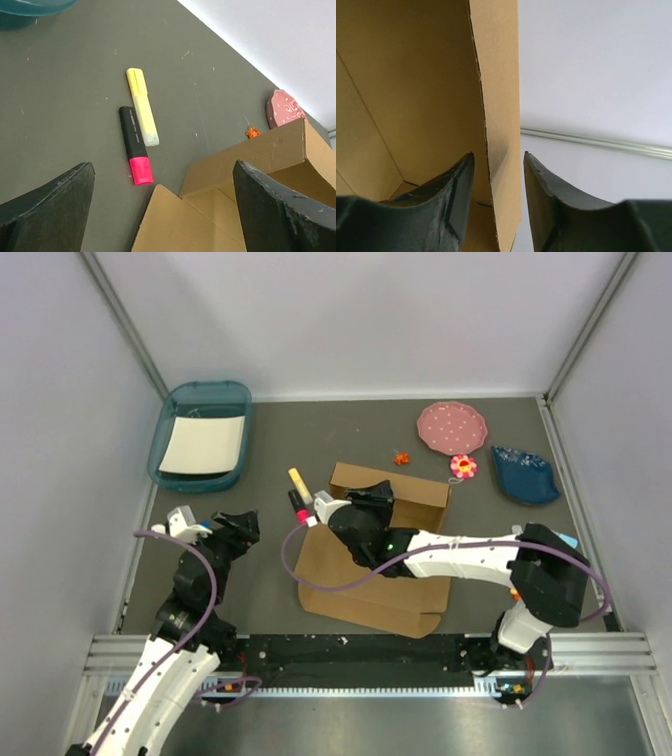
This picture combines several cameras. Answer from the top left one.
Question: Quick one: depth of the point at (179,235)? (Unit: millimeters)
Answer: 374 millimeters

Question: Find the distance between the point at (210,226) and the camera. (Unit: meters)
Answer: 0.417 meters

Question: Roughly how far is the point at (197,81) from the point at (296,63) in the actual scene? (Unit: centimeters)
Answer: 36.4 centimeters

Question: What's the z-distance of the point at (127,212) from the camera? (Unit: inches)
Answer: 13.2 inches

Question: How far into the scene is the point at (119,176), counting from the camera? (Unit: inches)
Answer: 13.7 inches

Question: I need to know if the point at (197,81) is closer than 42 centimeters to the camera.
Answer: No

